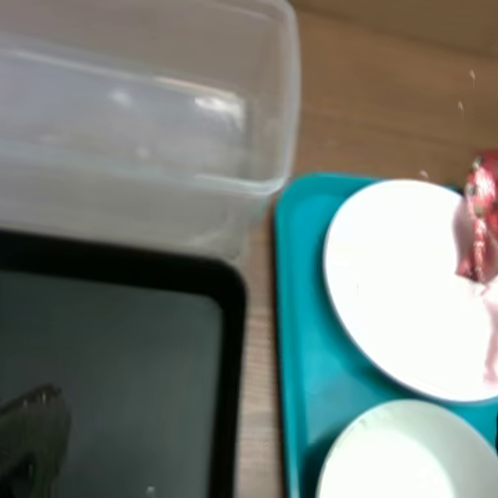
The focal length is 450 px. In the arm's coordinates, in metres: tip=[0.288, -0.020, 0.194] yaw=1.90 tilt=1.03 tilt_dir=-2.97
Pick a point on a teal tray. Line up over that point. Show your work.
Teal tray: pixel (334, 386)
Where the gripper would land: (193, 482)
Error right in the picture ≈ 0.089 m
Error up in the picture ≈ 0.063 m
Picture right, in the arm's axes = (cos(yaw), sin(yaw)) = (cos(1.90), sin(1.90)) = (-0.323, 0.946)
Picture up, in the arm's axes = (-sin(yaw), cos(yaw)) = (-0.946, -0.323)
Move = error right * picture right + error up * picture up = 0.089 * (-0.323, 0.946) + 0.063 * (-0.946, -0.323) = (-0.088, 0.064) m
Goal = tip + move = (0.288, -0.020) + (-0.088, 0.064) = (0.200, 0.044) m
Distance to move = sqrt((-0.088)^2 + 0.064^2) = 0.109 m
Lined up before moving (within 0.02 m)? 0.109 >= 0.02, so no
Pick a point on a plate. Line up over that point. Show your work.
Plate: pixel (411, 309)
Where the gripper would land: (193, 482)
Error right in the picture ≈ 0.154 m
Error up in the picture ≈ 0.125 m
Picture right, in the arm's axes = (cos(yaw), sin(yaw)) = (cos(1.90), sin(1.90)) = (-0.323, 0.946)
Picture up, in the arm's axes = (-sin(yaw), cos(yaw)) = (-0.946, -0.323)
Move = error right * picture right + error up * picture up = 0.154 * (-0.323, 0.946) + 0.125 * (-0.946, -0.323) = (-0.168, 0.105) m
Goal = tip + move = (0.288, -0.020) + (-0.168, 0.105) = (0.120, 0.085) m
Distance to move = sqrt((-0.168)^2 + 0.105^2) = 0.198 m
Lined up before moving (within 0.02 m)? 0.198 >= 0.02, so no
